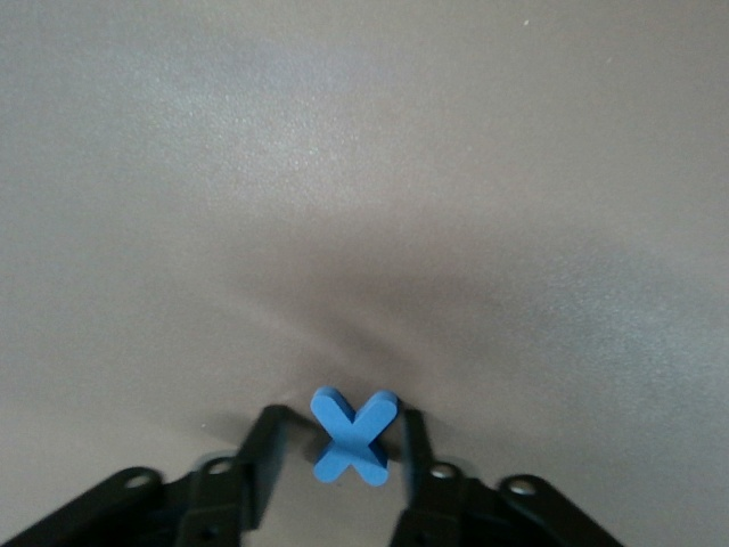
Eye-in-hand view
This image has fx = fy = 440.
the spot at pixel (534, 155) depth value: 14.0 cm
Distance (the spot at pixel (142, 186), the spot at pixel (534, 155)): 12.8 cm
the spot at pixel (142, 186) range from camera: 14.5 cm
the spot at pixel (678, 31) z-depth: 13.4 cm
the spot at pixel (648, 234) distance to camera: 14.3 cm
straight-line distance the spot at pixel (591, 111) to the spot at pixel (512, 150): 2.7 cm
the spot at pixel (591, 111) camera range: 13.8 cm
